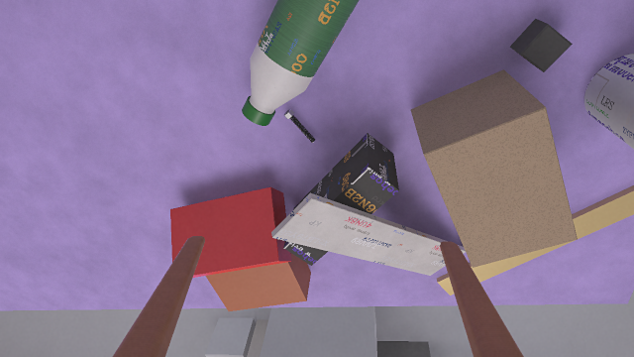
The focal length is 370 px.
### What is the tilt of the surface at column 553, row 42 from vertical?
About 90°

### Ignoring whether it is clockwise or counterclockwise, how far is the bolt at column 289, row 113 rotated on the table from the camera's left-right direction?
About 49°

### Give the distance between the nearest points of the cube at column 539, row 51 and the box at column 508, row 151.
About 0.7 inches

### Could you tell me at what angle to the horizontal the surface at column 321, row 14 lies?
About 16°

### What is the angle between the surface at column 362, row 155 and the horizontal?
About 90°

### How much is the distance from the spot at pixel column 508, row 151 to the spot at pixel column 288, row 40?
About 7.6 inches

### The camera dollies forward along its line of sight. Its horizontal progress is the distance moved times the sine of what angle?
About 33°

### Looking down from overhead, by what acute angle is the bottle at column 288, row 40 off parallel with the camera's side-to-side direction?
About 60°

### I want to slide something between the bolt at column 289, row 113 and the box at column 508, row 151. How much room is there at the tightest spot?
About 4.0 inches

